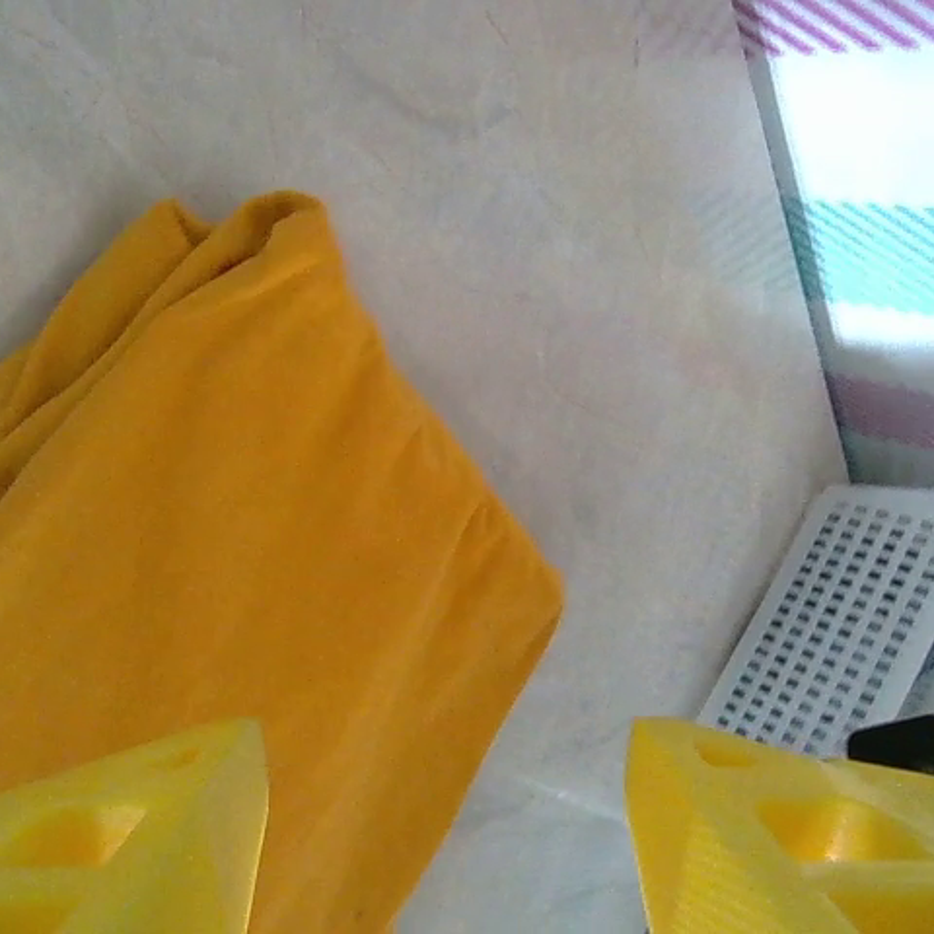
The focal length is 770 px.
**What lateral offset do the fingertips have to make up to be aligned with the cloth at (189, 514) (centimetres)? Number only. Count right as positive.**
-6.3

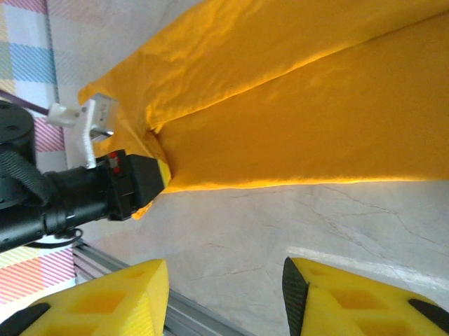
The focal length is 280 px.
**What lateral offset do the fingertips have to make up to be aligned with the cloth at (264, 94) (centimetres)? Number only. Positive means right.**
3.7

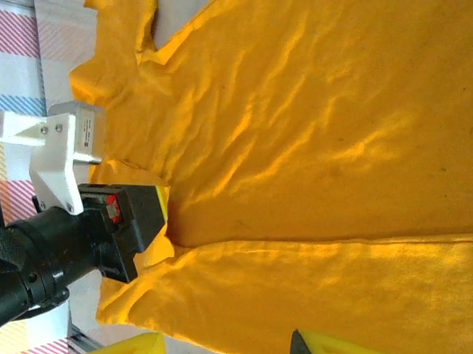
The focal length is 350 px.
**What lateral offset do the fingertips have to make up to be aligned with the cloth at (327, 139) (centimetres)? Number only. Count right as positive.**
6.8

